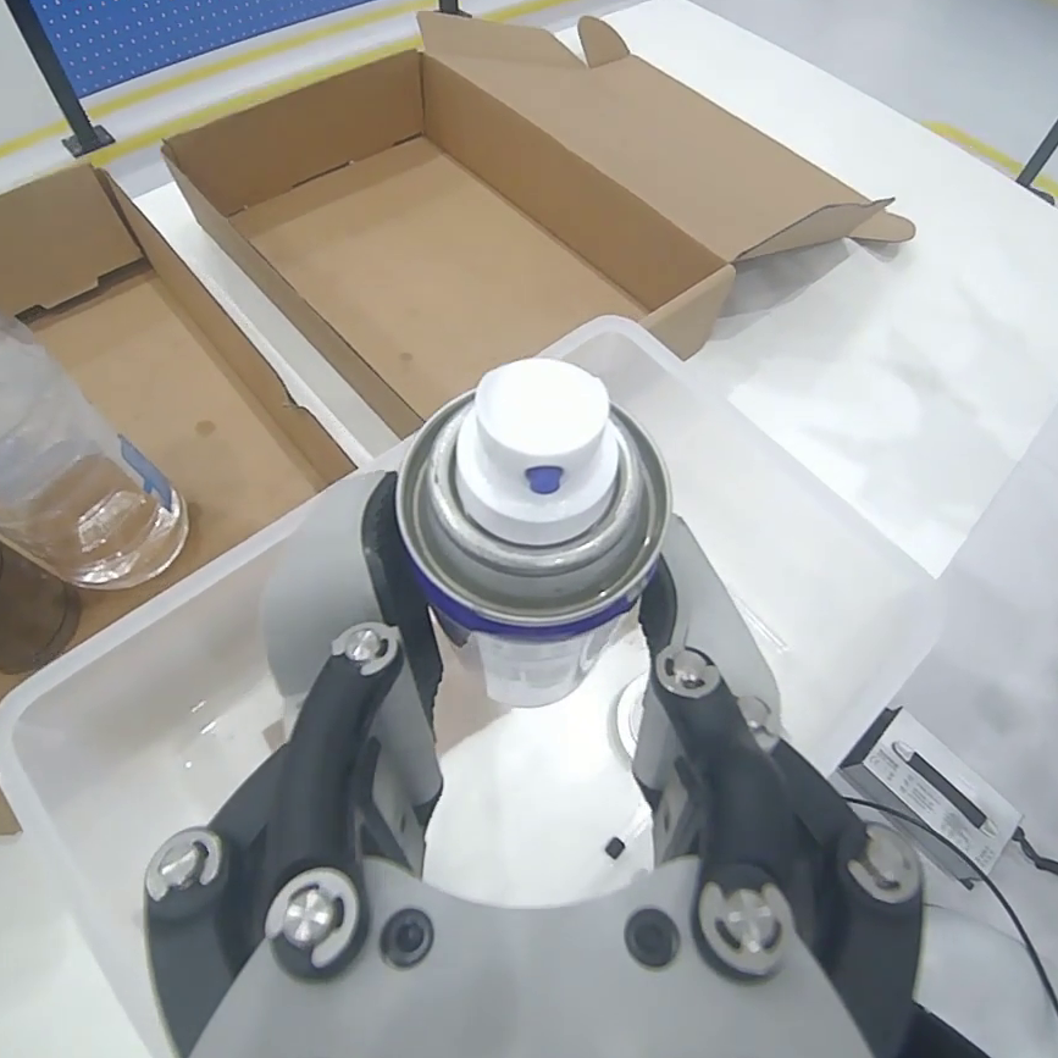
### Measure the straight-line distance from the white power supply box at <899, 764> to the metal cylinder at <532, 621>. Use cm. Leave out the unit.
111.1

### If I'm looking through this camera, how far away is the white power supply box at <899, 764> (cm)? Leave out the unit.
94.2

